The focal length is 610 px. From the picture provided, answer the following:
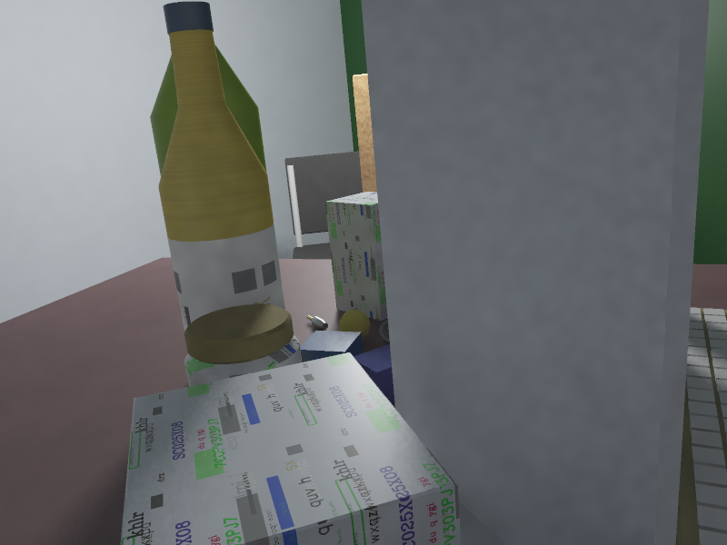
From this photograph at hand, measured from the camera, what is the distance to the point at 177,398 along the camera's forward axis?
11.33 inches

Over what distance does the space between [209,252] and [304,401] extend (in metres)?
0.17

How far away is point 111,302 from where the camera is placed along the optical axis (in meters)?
0.81

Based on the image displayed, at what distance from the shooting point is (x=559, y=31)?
0.686 ft

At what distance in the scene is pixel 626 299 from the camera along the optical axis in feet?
0.68

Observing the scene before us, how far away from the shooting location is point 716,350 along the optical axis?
18.89 inches

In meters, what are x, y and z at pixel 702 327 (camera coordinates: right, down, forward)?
(0.292, 0.047, 0.524)

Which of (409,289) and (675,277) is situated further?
(409,289)

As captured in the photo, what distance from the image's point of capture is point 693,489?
0.33 m

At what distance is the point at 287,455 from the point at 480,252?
0.397 ft

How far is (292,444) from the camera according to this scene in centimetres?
23.9

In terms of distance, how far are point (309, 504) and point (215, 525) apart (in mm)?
31

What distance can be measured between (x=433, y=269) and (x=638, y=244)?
0.412 ft

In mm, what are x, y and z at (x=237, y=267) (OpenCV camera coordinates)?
(-86, -3, 415)

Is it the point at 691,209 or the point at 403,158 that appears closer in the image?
the point at 691,209

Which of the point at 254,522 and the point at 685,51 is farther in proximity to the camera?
the point at 254,522

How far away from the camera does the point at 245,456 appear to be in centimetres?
23.4
